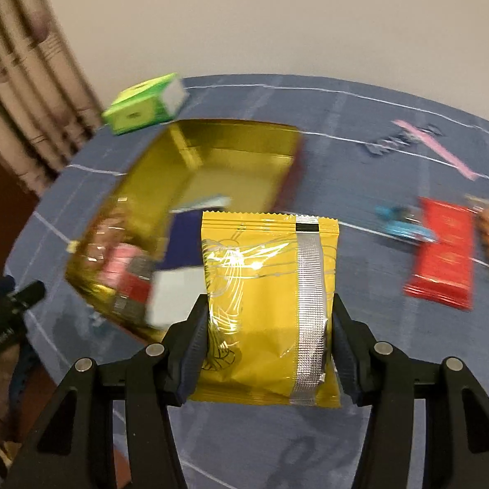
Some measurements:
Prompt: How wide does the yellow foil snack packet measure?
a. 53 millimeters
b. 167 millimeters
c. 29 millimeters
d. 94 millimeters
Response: a.

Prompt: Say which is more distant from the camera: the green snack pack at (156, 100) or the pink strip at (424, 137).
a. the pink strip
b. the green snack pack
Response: b.

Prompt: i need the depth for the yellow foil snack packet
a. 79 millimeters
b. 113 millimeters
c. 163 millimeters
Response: b.

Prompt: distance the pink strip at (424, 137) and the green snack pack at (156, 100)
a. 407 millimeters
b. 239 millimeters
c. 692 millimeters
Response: a.

